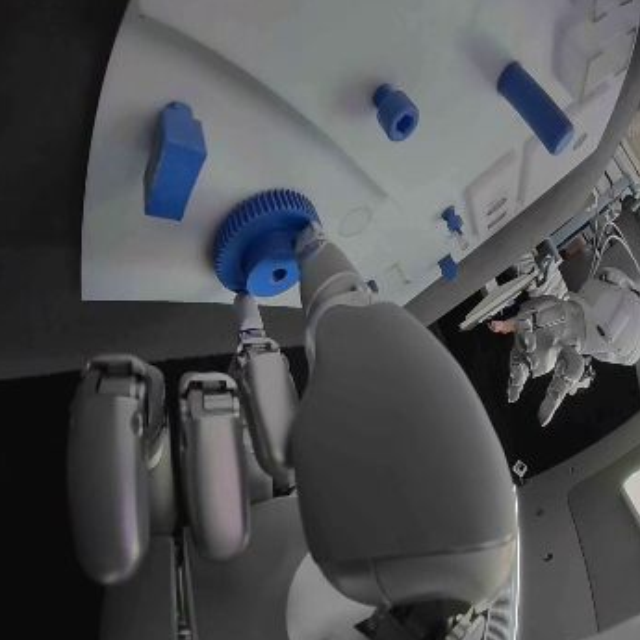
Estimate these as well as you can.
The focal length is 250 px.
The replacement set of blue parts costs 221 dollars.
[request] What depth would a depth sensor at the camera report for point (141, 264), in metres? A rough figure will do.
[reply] 0.10
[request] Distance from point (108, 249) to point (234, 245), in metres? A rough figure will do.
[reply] 0.06
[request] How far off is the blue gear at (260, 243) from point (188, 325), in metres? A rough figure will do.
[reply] 0.10
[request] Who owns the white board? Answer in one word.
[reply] Unknown
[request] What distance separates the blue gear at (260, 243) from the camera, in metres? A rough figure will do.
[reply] 0.11
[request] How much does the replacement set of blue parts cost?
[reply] 221 dollars
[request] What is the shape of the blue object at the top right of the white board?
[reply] It is a long, straight rod with a rounded, cylinder-like form.
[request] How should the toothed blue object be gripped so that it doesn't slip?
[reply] Hold it firmly but gently between the thumb and a finger, keeping it steady as it is lifted.
